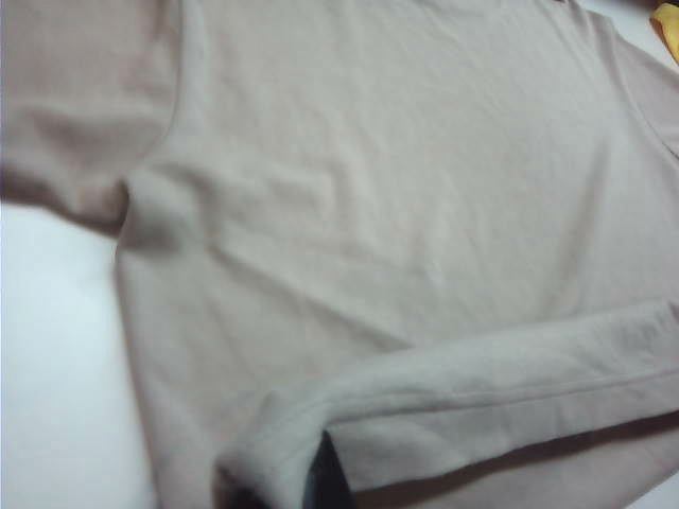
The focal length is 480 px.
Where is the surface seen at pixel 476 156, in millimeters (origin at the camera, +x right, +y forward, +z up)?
(87, 329, 68)

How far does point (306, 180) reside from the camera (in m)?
0.253

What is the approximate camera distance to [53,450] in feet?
0.526

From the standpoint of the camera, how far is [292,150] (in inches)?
10.04

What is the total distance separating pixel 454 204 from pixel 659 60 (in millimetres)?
464

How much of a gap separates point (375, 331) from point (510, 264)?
0.112m

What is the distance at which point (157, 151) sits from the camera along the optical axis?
212mm

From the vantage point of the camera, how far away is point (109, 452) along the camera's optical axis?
0.168 m

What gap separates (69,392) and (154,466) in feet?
0.129

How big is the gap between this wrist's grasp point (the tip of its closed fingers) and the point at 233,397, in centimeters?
10.6

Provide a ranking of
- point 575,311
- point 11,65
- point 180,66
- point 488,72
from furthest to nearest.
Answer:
1. point 488,72
2. point 575,311
3. point 180,66
4. point 11,65

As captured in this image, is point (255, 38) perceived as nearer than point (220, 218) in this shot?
No

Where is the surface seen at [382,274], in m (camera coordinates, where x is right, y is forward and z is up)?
(0.018, 0.251, -0.010)

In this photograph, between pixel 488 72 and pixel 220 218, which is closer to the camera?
pixel 220 218

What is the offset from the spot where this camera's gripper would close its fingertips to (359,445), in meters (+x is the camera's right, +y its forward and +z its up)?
(0.014, 0.111, -0.043)

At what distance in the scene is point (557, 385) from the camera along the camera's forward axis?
265mm

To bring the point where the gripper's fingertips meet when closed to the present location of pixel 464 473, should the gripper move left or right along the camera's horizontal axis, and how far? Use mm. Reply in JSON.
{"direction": "right", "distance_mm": 66}

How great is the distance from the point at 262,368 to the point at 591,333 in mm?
206

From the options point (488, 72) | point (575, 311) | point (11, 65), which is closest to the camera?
point (11, 65)

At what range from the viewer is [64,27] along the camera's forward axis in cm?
22.5

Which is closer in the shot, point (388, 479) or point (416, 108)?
point (388, 479)

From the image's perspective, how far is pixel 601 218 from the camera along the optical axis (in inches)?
14.69

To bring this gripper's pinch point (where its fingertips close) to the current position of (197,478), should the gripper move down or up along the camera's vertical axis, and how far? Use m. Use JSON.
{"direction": "down", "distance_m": 0.043}

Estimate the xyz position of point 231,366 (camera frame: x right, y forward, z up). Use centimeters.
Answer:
(-4.8, 19.8, -4.5)

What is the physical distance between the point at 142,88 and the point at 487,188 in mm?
213

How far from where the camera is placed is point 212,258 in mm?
208

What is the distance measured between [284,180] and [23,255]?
0.382 ft
